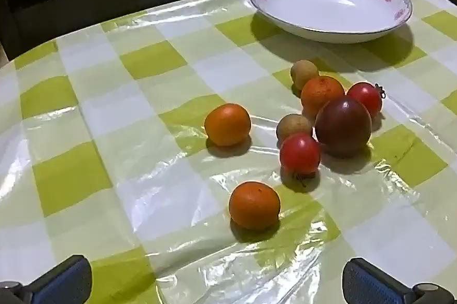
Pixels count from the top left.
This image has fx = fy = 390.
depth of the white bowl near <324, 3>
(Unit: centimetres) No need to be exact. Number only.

41

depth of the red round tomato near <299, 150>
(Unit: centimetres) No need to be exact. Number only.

25

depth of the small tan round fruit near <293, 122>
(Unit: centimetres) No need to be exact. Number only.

27

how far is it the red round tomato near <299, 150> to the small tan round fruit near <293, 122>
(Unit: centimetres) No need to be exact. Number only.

3

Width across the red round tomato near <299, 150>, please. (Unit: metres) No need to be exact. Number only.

0.03

